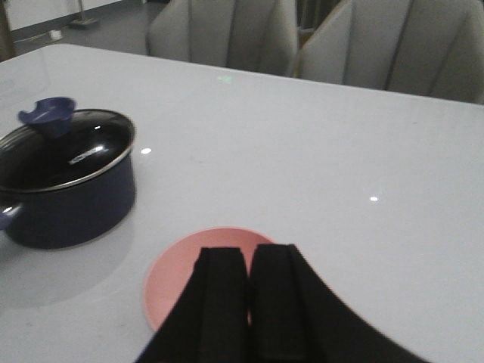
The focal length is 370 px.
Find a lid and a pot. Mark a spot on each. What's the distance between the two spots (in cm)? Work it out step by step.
Lid: pixel (57, 158), depth ≈ 41.7 cm
Pot: pixel (68, 190), depth ≈ 38.4 cm
Difference in the image plane ≈ 4.4 cm
Depth difference = 41.7 - 38.4 = 3.3 cm
Total distance = √(difference in the image plane² + depth difference²) = √(4.4² + 3.3²) = 5.5 cm
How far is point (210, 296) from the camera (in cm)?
8.6
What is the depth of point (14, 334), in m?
0.34
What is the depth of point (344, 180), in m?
0.55
